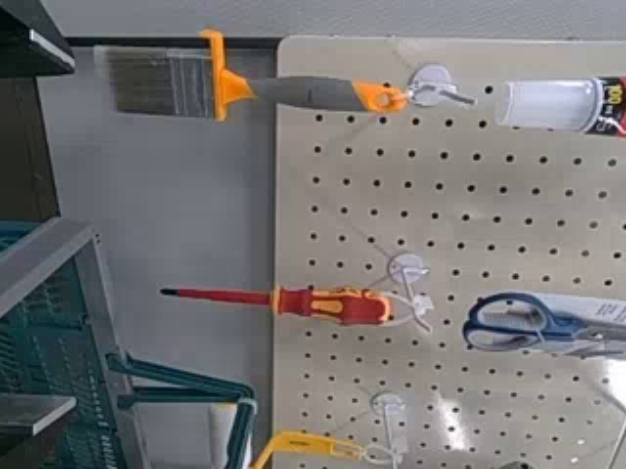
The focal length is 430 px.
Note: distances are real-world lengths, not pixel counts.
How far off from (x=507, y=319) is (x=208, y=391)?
10.02 inches

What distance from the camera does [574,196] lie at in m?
0.404

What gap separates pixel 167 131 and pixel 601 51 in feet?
1.302

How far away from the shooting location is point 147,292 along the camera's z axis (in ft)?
1.659

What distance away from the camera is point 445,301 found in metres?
0.449

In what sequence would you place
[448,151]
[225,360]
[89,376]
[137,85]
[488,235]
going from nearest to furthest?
[137,85]
[89,376]
[448,151]
[488,235]
[225,360]

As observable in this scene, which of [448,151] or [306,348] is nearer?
[448,151]

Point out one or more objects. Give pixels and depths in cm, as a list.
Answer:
- crate [45,315]: 32.5 cm

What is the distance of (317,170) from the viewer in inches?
16.14

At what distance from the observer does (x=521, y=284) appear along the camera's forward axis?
43.8 centimetres

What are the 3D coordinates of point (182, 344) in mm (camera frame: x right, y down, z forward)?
(-166, 141, 528)

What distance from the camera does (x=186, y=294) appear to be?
0.372m

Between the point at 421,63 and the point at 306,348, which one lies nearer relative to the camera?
the point at 421,63

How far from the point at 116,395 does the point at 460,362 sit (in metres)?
0.352

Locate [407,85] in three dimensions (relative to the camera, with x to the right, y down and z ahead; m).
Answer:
(0.082, -0.132, 0.380)

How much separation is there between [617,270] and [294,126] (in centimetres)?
34.1

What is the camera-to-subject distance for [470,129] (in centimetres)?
38.9

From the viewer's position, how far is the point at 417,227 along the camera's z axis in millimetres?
424
